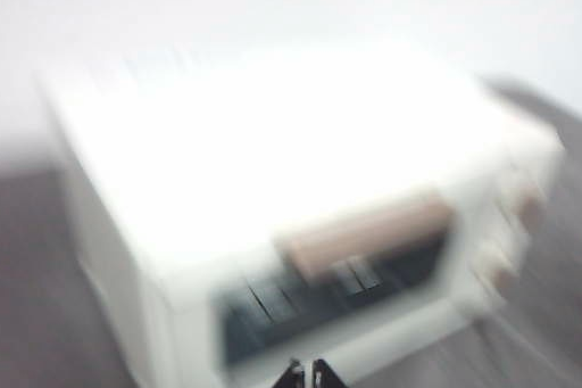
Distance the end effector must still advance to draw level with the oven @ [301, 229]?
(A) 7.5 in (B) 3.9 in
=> (A)
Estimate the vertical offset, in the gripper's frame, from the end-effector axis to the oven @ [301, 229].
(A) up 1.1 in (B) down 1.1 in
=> (B)
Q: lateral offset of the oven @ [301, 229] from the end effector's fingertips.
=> Left 0.2 in
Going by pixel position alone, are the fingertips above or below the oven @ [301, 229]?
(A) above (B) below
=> (B)
